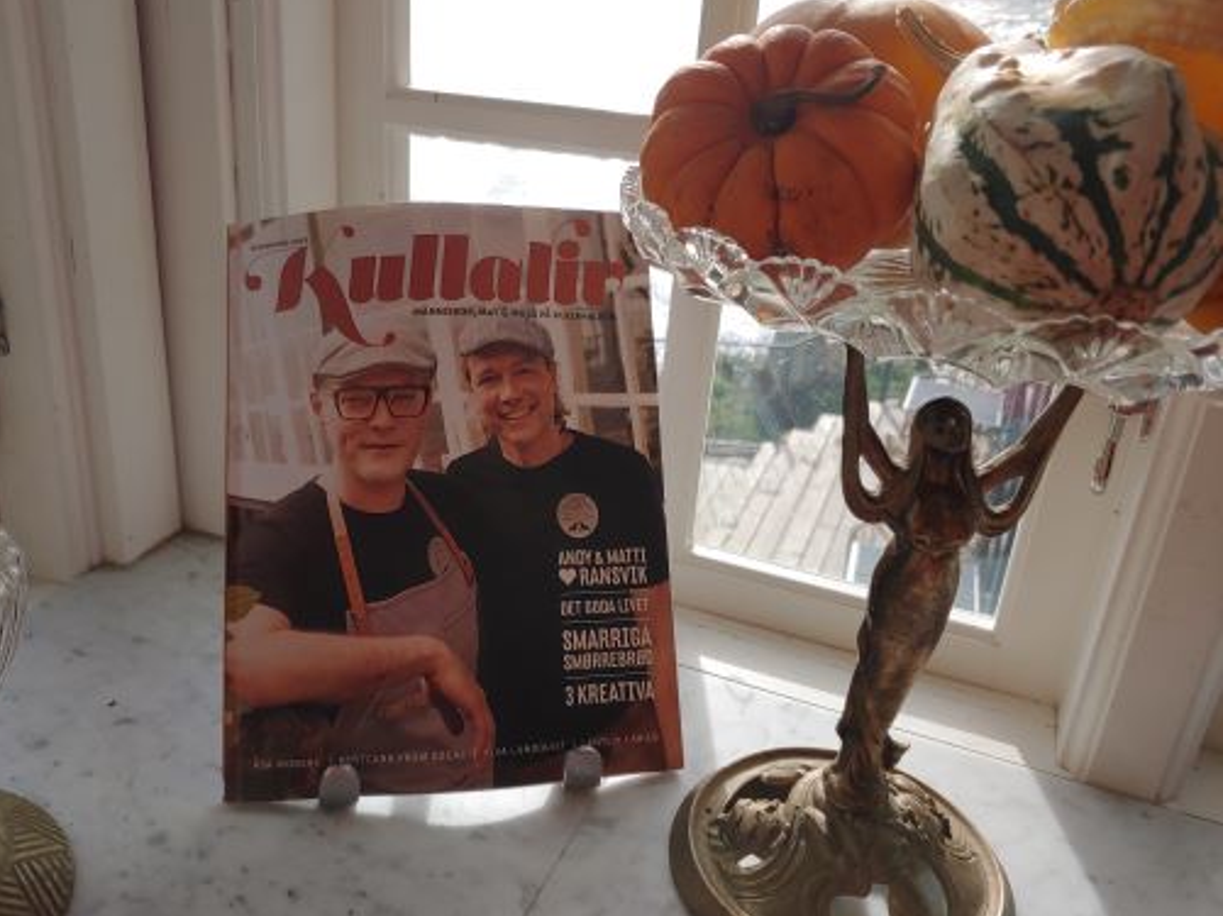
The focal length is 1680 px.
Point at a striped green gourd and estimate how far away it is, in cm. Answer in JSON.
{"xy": [1070, 186], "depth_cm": 57.3}
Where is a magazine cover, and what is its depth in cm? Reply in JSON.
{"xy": [443, 504], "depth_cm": 84.4}
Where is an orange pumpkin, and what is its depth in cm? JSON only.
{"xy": [784, 145], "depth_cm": 63.5}
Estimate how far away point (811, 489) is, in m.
1.00
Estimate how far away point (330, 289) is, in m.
0.83
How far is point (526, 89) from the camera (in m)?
0.98
